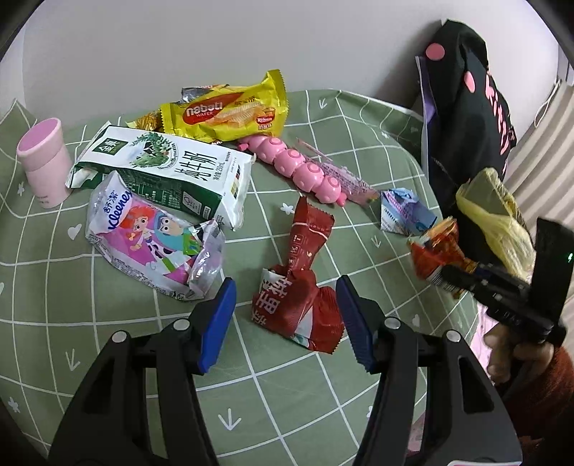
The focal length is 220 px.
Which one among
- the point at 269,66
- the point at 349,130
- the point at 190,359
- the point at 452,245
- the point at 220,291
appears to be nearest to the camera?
the point at 190,359

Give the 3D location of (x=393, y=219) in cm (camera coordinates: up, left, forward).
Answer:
(1.3, -13.0, 24.0)

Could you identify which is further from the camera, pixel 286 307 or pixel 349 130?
pixel 349 130

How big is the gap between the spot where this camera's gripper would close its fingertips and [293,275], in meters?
0.01

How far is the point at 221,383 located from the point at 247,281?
7.3cm

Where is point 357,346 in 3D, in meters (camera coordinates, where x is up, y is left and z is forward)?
(-0.048, -0.030, 0.079)

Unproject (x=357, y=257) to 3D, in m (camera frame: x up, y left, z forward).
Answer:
(-0.026, -0.070, 0.203)

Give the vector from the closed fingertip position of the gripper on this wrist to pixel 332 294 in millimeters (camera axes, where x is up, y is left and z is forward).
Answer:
(-9, -33, 15)

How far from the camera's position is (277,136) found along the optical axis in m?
0.22

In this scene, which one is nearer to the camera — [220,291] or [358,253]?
[220,291]

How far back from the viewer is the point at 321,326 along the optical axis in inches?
5.13

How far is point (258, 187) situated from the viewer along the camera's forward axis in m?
0.21

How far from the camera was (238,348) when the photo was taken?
12.3 cm

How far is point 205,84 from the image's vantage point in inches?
7.85

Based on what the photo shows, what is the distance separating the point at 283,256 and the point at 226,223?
0.05 metres

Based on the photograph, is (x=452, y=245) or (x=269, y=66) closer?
(x=452, y=245)

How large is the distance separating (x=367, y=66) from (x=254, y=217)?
281 millimetres

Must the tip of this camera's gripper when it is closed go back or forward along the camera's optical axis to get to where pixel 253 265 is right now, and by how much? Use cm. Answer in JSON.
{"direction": "forward", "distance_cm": 3.1}

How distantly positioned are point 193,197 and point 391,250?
0.689ft

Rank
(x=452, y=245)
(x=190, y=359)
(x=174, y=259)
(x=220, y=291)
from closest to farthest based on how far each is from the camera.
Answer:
(x=190, y=359)
(x=220, y=291)
(x=174, y=259)
(x=452, y=245)

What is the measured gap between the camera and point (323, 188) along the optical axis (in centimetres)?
21.3

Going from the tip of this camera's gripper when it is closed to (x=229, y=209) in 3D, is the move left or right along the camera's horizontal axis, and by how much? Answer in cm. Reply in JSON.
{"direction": "left", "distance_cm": 3.8}

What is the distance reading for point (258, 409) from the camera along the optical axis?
103mm

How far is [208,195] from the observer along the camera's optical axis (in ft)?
0.47

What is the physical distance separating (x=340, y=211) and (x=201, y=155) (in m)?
0.15

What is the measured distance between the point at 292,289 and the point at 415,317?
0.498ft

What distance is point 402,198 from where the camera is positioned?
243 millimetres
